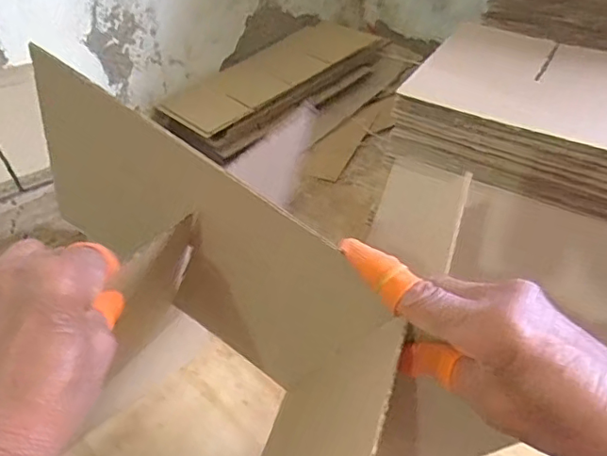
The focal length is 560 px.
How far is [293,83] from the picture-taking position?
3.011 feet

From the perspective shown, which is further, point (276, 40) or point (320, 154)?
point (276, 40)

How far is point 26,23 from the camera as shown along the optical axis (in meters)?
0.706

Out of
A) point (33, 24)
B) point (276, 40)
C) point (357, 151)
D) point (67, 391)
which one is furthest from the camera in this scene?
point (276, 40)

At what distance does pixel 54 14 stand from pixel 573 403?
0.749m

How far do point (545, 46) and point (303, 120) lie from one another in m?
0.395

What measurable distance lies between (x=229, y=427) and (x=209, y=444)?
2.5 centimetres

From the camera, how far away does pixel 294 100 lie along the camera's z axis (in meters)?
0.925

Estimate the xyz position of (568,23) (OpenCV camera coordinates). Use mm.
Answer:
(330, -255, 695)

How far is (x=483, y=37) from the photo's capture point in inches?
25.91

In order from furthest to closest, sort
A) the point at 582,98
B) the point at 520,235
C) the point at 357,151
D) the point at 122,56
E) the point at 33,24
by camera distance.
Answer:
the point at 357,151 > the point at 122,56 > the point at 33,24 > the point at 582,98 > the point at 520,235

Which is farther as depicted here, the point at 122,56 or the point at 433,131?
the point at 122,56

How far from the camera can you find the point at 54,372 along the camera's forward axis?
0.237 metres

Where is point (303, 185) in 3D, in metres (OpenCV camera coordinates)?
(0.001, -0.063, 0.826)

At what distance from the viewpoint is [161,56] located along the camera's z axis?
881 millimetres

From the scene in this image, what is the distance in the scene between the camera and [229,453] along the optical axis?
20.19 inches

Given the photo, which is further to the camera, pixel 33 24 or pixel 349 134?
pixel 349 134

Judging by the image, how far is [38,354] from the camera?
236 millimetres

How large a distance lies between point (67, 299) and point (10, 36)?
1.948ft

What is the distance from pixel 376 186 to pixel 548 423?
1.992 ft

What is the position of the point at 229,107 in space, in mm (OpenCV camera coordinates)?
(-117, -190, 881)

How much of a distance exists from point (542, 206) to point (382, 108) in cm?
48.9

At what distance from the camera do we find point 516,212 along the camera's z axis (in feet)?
1.747
